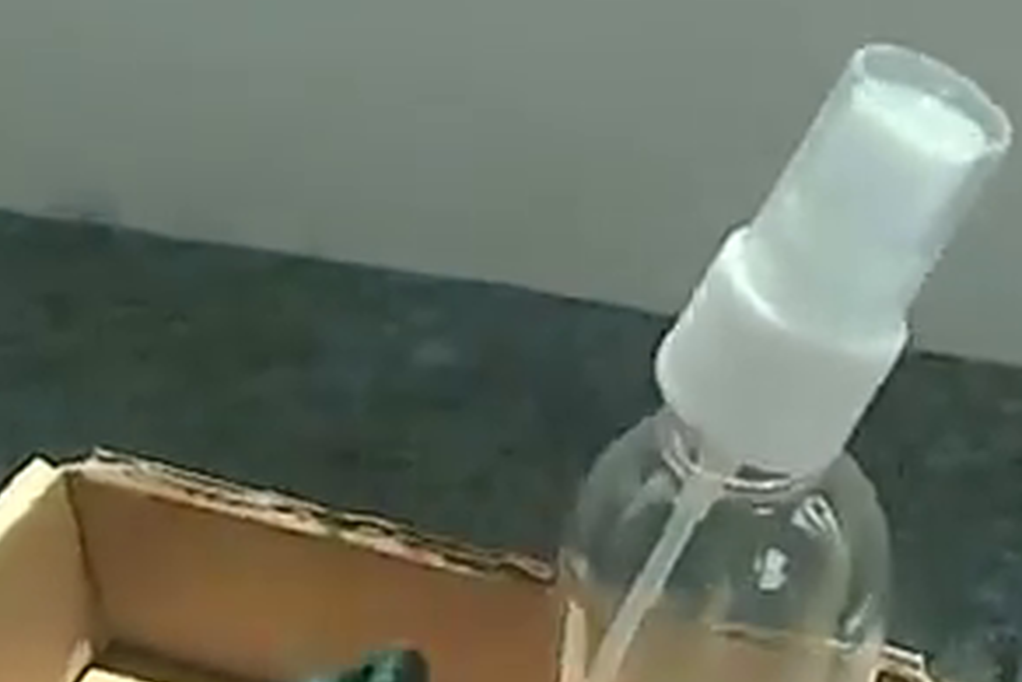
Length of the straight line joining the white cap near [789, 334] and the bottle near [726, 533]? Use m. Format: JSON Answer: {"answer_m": 0.03}
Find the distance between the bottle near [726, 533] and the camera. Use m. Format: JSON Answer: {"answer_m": 0.18}
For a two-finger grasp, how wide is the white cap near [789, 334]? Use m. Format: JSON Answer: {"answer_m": 0.02}
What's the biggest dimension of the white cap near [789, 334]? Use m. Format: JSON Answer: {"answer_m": 0.05}
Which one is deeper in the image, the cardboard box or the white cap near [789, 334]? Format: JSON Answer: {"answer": "cardboard box"}
